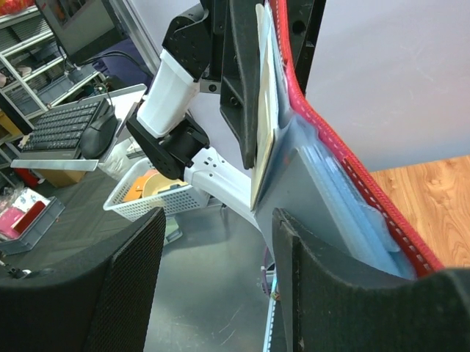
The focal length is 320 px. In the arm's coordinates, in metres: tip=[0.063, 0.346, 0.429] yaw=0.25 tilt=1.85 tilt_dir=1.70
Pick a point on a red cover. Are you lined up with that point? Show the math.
Red cover: pixel (425, 262)
Spot straight below the gripper: below the image
Error right in the image ≈ 0.066 m
Error up in the image ≈ -0.055 m, ignoring height (the point only appears above the landing spot because of the viewpoint)
Image right, in the arm's axes = (cos(yaw), sin(yaw)) = (cos(0.25), sin(0.25)) = (0.969, 0.247)
Image up, in the arm's axes = (-sin(yaw), cos(yaw)) = (-0.247, 0.969)
Move = error right × image right + error up × image up = 0.066 × (0.969, 0.247) + (-0.055) × (-0.247, 0.969) = (0.078, -0.037) m
Target = tip + move = (0.063, 0.346) + (0.078, -0.037) = (0.141, 0.309) m
Distance to move = √(0.078² + (-0.037)²) = 0.086 m
Lined up (within 0.02 m)? 0.086 ≥ 0.02, so no
